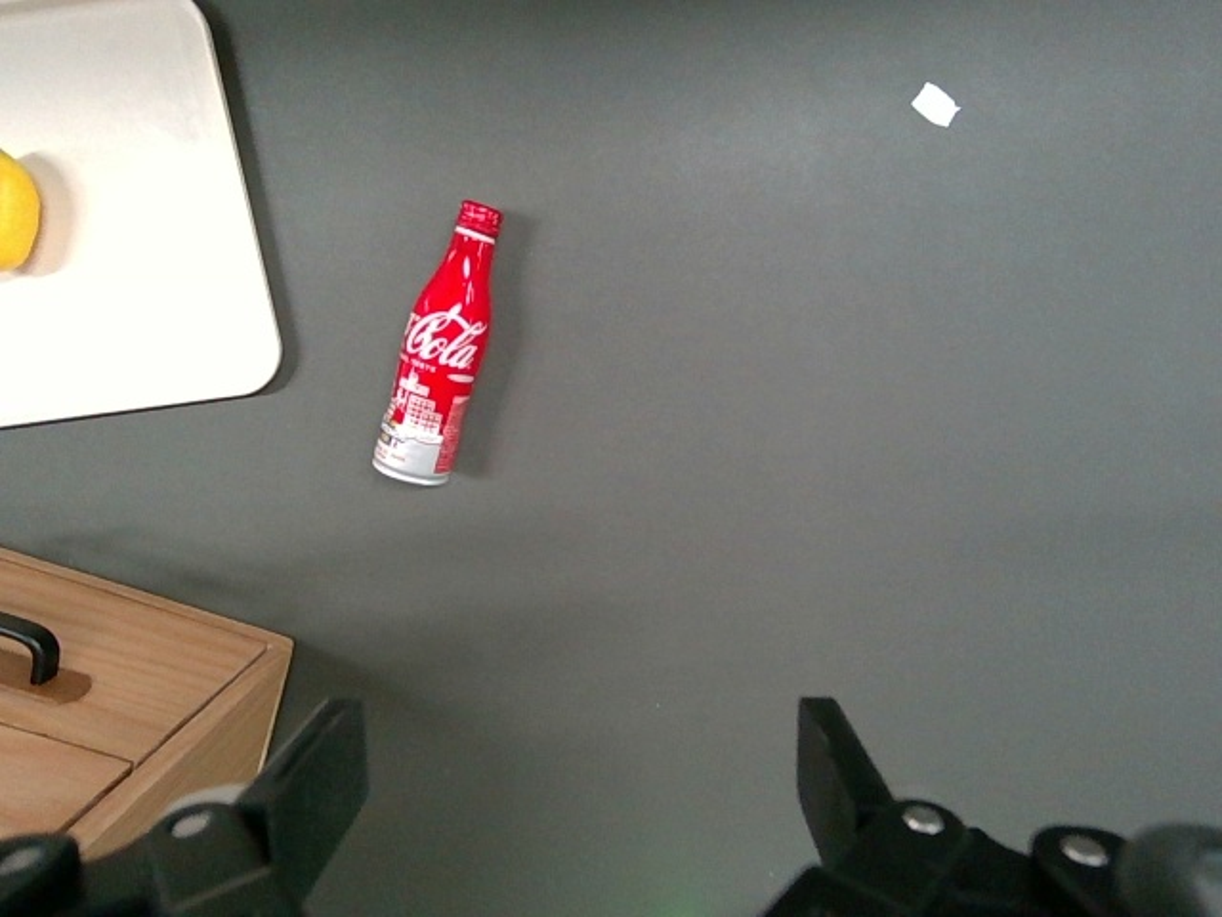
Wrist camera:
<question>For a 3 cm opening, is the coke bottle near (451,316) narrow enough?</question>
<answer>no</answer>
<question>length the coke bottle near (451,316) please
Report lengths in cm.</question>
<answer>Estimated 18.4 cm.</answer>
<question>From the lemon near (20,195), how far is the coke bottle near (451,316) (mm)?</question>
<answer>It comes to 296 mm.</answer>
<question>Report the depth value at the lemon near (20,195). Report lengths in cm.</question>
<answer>Around 47.6 cm.</answer>
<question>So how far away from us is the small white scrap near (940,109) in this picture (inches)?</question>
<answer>19.0 in from the camera.</answer>
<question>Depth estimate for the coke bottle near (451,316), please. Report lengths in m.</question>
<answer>I'd estimate 0.466 m.</answer>
